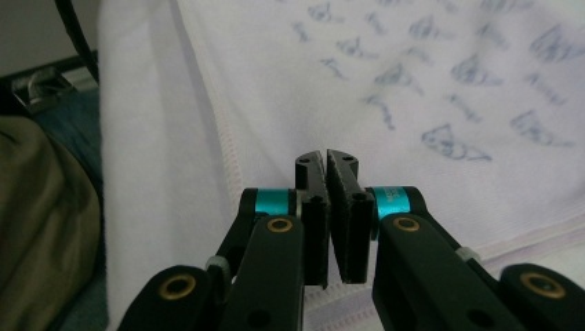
Could you estimate how far the surface at (341,294) is from the camera, in centimetres? A rough figure will do. Number only. Answer: 11
Seen from the camera, which is farther off, the surface at (185,130) or the surface at (530,155)? Answer: surface at (185,130)
Depth estimate for the surface at (156,33), please. Measure in centimetres. A rough figure will do. Number only. Answer: 26
I'd like the distance from the camera to the surface at (414,59). Measure in centimetres. A rough figure will do. Number only. Answer: 21
What's the range from the camera to the surface at (253,264), in centimetres? A rough figure will do. Number only. Answer: 6
How far is the surface at (511,139) from where the picture was taken, in centimetres? A rough figure will do. Number only. Answer: 17
What's the spatial distance between the surface at (156,33) and the surface at (414,59), in centimetres? A rough figure will do. Number only. Answer: 21
